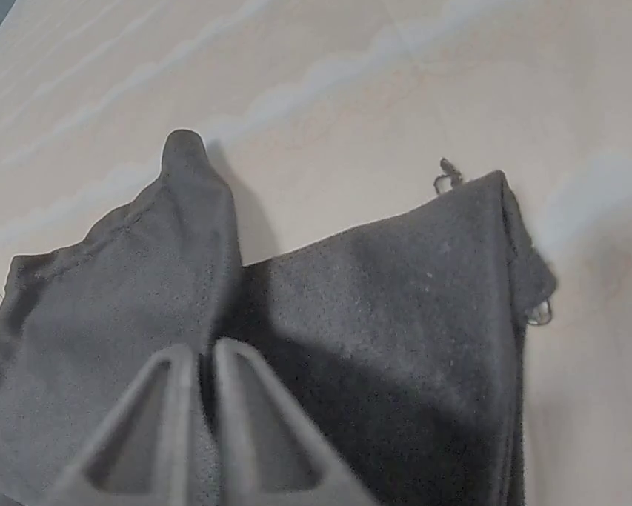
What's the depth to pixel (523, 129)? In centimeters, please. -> I'd say 10.2 cm.
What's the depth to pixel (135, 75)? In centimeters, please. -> I'd say 19.8 cm.
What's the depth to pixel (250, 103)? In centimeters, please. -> I'd say 14.8 cm.
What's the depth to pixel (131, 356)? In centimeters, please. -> I'd say 12.3 cm.
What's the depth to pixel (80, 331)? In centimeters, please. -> I'd say 13.6 cm.
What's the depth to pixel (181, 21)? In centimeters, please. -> I'd say 19.6 cm.
